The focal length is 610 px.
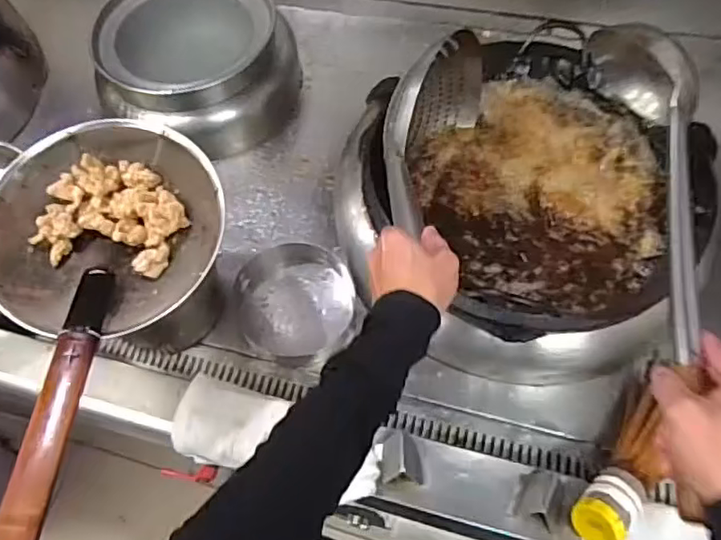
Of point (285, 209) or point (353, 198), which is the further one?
point (285, 209)

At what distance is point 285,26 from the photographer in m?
1.073

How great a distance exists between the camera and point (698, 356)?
50.3 cm

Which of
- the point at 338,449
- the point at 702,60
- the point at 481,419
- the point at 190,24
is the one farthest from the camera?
the point at 702,60

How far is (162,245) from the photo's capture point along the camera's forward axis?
733mm

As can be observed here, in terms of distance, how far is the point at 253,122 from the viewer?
3.455 ft

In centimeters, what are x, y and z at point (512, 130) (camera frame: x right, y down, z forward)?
(21.9, -20.4, 91.0)

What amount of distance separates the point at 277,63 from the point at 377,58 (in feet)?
0.905

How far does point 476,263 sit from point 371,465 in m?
0.283

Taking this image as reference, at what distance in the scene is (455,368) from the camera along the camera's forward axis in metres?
0.912

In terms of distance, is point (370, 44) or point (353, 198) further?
point (370, 44)

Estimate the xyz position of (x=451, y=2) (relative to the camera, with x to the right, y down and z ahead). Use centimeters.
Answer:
(17.3, -51.7, 118.0)

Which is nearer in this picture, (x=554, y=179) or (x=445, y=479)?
(x=445, y=479)

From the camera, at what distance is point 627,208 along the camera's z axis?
2.771 feet

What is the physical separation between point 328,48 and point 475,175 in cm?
53.6

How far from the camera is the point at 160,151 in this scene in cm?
76.5

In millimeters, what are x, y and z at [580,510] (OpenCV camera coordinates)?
(235, 260, 702)

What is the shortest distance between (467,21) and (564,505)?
881 mm

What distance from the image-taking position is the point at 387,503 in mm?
723

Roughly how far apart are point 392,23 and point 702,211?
692mm

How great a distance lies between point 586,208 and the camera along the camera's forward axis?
0.843 m

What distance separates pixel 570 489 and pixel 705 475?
13.03 inches

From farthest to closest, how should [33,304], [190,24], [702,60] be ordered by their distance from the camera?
[702,60] → [190,24] → [33,304]
